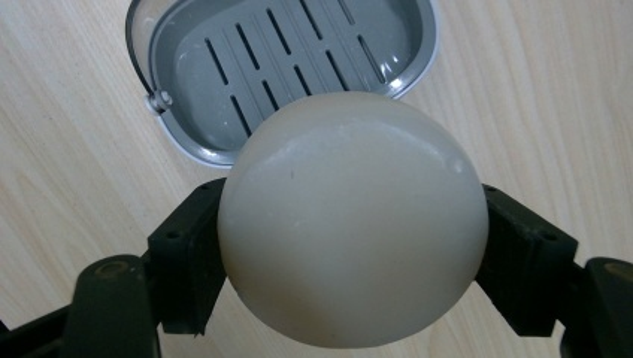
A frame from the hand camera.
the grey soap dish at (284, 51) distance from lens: 0.171m
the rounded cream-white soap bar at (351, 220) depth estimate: 0.071m
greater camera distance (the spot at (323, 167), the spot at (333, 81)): The spot at (333, 81)
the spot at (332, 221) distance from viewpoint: 0.071m
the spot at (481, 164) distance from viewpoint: 0.210m
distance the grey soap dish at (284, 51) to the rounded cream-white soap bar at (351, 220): 0.128m
